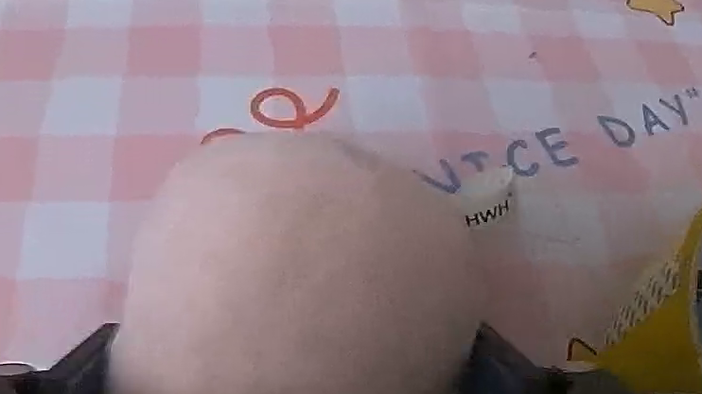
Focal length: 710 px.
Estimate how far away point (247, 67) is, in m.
0.255
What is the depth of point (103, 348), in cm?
12.7
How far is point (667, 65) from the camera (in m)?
0.280
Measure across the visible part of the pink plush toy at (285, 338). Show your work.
Actual size ~ 6.4 cm
Edge pixels: (118, 324), (468, 355)
Size in pixels = sqrt((468 - 118)**2 + (355 - 324)**2) = 351 px
